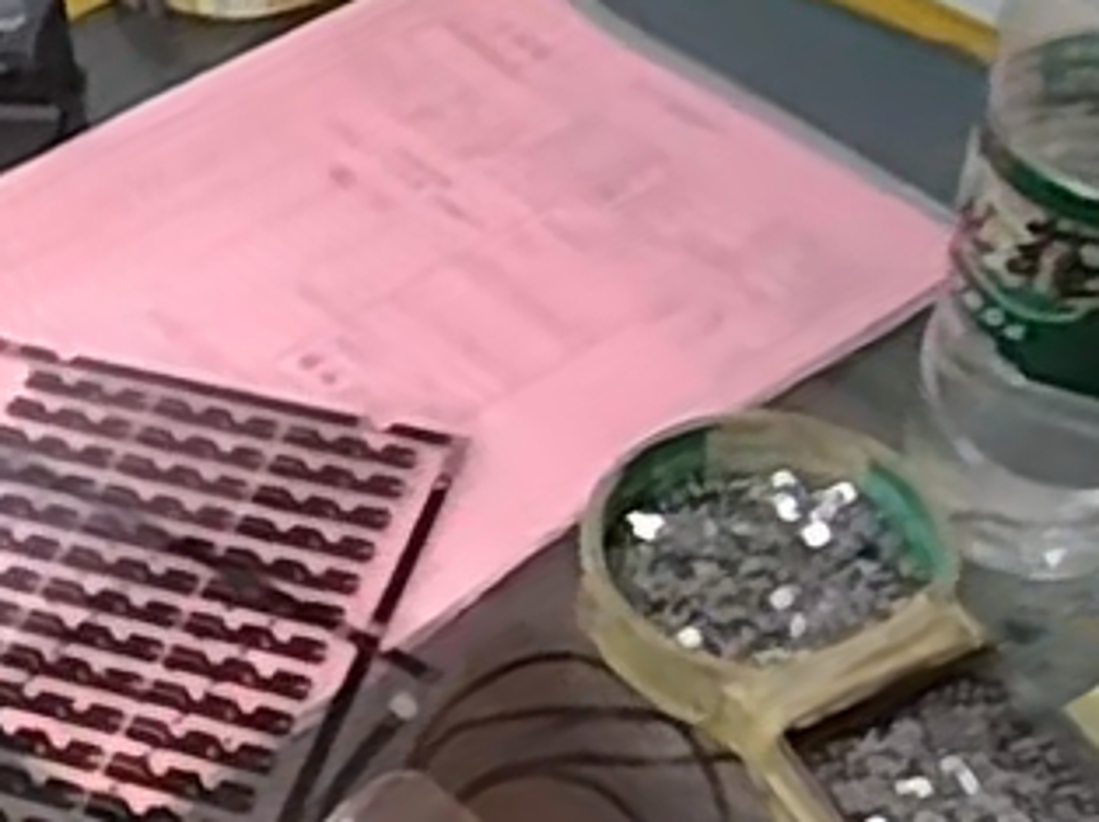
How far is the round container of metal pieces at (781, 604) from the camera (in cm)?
45.4
